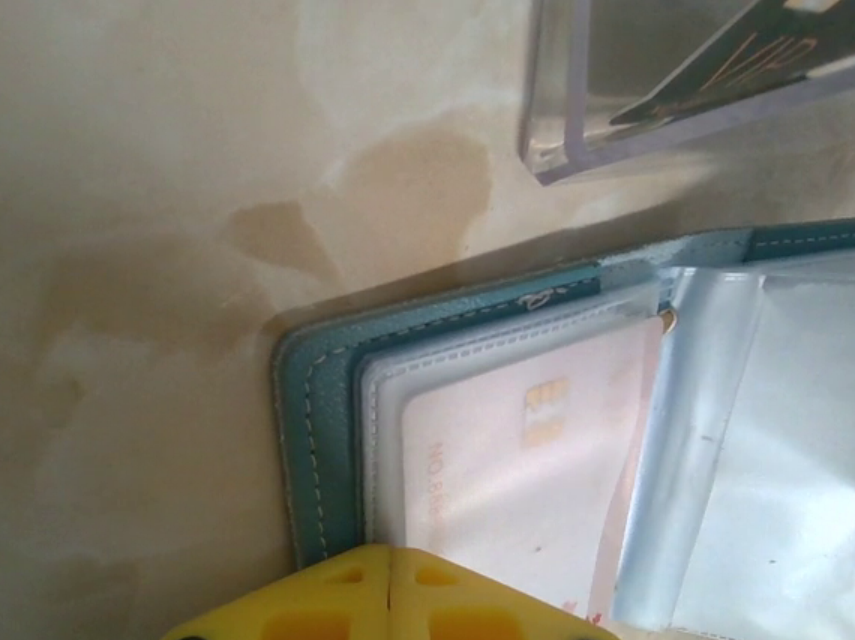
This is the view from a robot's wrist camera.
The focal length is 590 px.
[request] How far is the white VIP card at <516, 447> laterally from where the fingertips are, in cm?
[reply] 2.1 cm right.
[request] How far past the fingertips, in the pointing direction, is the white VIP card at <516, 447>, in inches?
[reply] 0.5 in.
